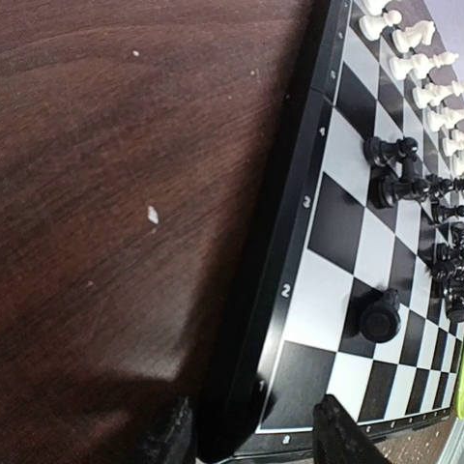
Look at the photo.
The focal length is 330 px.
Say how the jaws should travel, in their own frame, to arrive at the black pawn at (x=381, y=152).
right by 2.3 inches, up by 2.6 inches, forward by 3.2 inches
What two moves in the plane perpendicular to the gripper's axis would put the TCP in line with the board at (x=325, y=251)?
right by 1.0 inches, up by 1.4 inches
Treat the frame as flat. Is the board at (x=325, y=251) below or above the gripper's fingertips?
above
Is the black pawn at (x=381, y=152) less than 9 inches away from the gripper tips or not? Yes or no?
yes
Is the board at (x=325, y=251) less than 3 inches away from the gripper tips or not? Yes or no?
yes
